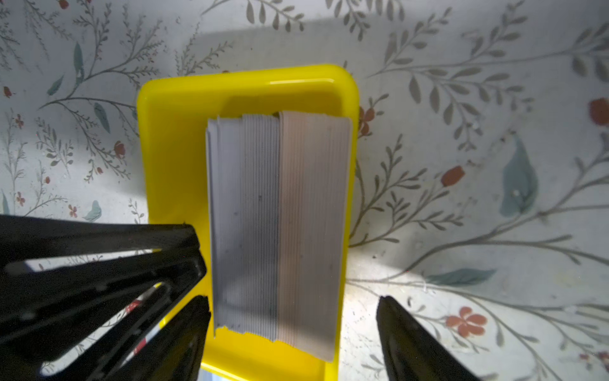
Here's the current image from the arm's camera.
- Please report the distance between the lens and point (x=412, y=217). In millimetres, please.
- About 104 mm
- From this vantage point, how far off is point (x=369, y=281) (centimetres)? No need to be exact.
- About 12 cm
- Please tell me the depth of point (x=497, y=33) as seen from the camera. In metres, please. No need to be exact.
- About 0.08 m
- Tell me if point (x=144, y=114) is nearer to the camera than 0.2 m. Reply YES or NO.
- YES
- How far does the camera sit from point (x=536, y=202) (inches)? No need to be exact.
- About 3 in
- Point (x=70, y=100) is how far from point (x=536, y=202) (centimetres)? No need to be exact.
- About 30 cm
